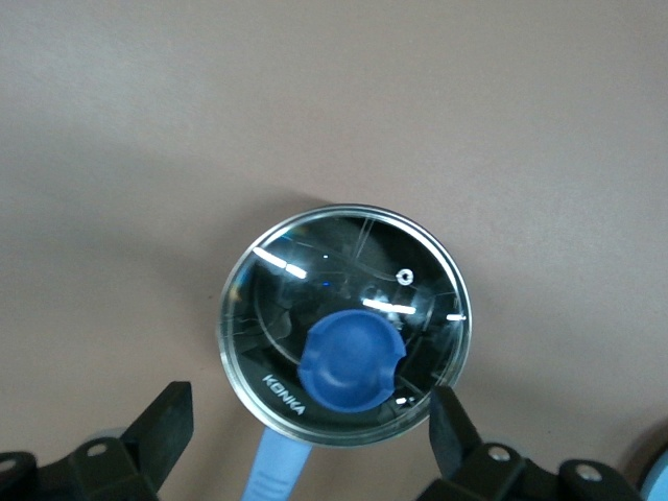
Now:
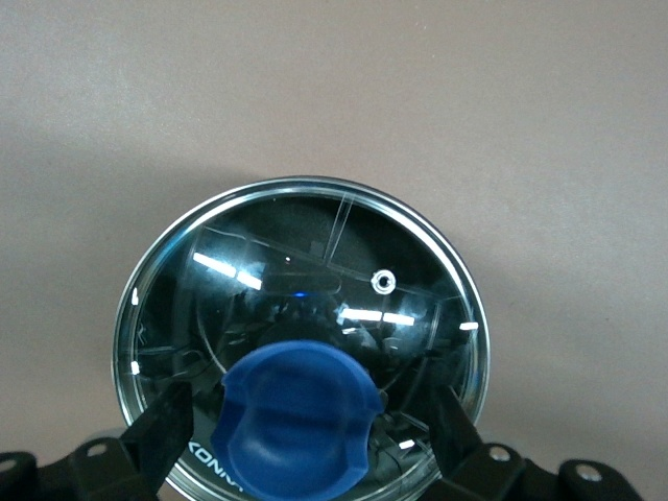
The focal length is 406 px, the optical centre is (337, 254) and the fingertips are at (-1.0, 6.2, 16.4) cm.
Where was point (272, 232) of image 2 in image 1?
[317, 237]
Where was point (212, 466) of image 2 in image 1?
[282, 395]
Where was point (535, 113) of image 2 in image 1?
[514, 158]
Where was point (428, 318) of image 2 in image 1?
[425, 309]
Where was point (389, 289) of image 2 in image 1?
[408, 282]
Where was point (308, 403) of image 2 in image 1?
[359, 349]
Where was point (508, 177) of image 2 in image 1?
[492, 205]
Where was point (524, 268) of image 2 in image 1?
[500, 273]
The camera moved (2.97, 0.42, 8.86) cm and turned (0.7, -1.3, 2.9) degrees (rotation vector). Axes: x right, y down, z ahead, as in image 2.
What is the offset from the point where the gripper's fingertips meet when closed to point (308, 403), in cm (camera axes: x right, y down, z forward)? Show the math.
Same point in image 1: (359, 349)
Lens distortion: small
Corrected for the turn = (359, 349) rotated by (-0.7, 1.3, -2.9) degrees = (373, 353)
Shift in x = 373 - 308 = 65 px
Pixels from centre = 373 - 337 = 36 px
Depth = (focal length · move right - pixels from centre · move ahead) / shift = (406 · 2.97 - 36 · 8.86) / 65 = (1205.82 - 318.96) / 65 = 886.86 / 65 = 13.6 cm
Right of the camera = (x - centre x) · depth / focal length = (308 - 337) · 13.6 / 406 = -1.0 cm
Down from the camera = (y - centre y) · depth / focal length = (403 - 254) · 13.6 / 406 = 5.0 cm
Offset = (right, down, depth) - fingertips = (-1.0, 5.0, 13.6) - (-1.0, 6.2, 16.4) = (0.0, -1.2, -2.8) cm
Would closing now pinch that exact spot? maybe
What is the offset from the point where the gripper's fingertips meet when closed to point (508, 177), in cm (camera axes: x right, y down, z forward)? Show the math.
Same point in image 1: (492, 205)
Lens distortion: small
Corrected for the turn = (492, 205) rotated by (-0.7, 1.3, -2.9) degrees = (500, 202)
Shift in y = 202 - 177 = 25 px
Pixels from centre = 202 - 254 = -52 px
Depth = (focal length · move down - pixels from centre · move ahead) / shift = (406 · 0.42 - (-52) · 8.86) / 25 = (170.52 - (-460.72)) / 25 = 631.24 / 25 = 25.2 cm
Right of the camera = (x - centre x) · depth / focal length = (508 - 337) · 25.2 / 406 = 10.6 cm
Down from the camera = (y - centre y) · depth / focal length = (177 - 254) · 25.2 / 406 = -4.8 cm
Offset = (right, down, depth) - fingertips = (10.6, -4.8, 25.2) - (-1.0, 6.2, 16.4) = (11.6, -11.0, 8.8) cm
Would closing now pinch that exact spot? no
